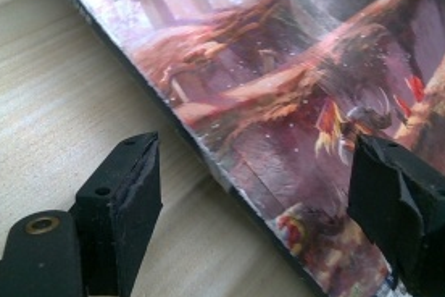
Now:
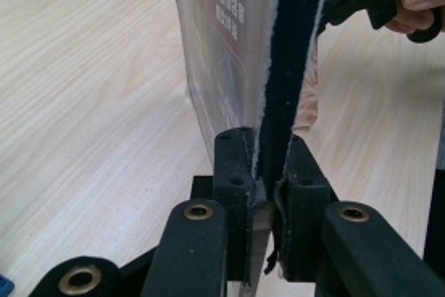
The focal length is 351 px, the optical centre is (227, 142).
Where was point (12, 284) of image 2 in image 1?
out of view
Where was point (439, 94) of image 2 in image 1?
out of view
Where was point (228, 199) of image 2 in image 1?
on the gripper
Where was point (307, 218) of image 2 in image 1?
on the gripper
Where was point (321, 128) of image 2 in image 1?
hidden
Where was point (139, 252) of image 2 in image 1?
hidden
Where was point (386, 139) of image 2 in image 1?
out of view
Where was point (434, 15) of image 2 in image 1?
out of view
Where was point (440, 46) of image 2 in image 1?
out of view
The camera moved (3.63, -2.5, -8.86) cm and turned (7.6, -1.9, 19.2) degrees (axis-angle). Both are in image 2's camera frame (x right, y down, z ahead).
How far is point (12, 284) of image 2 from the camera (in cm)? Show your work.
Same point in image 1: out of view, so can't triangulate
Depth: about 18.9 cm
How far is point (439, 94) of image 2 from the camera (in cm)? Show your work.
Same point in image 1: out of view, so can't triangulate
Depth: about 30.7 cm
